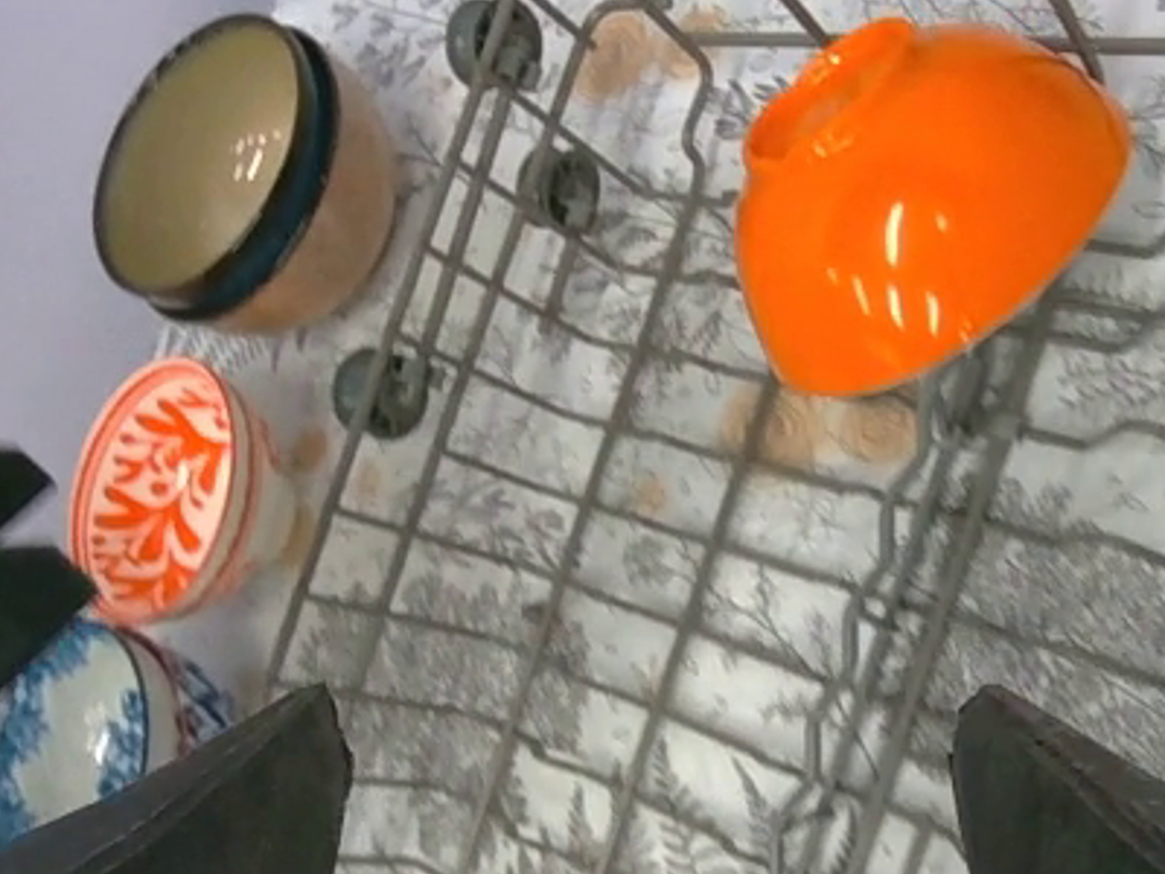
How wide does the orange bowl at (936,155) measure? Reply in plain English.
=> 4.0 in
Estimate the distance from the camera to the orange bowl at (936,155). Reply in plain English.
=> 12.2 in or so.
